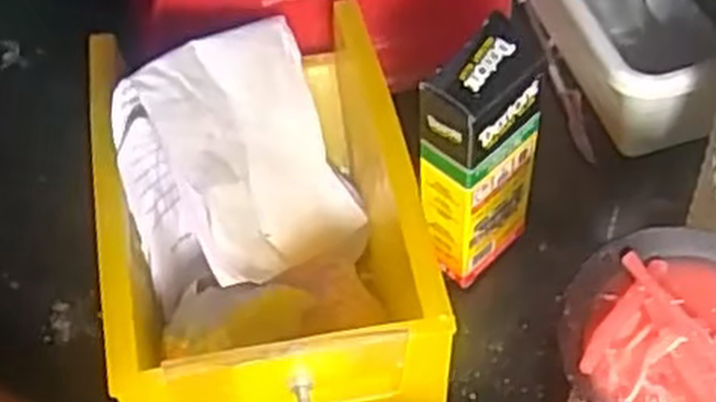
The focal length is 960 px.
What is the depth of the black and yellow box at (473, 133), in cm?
35.9
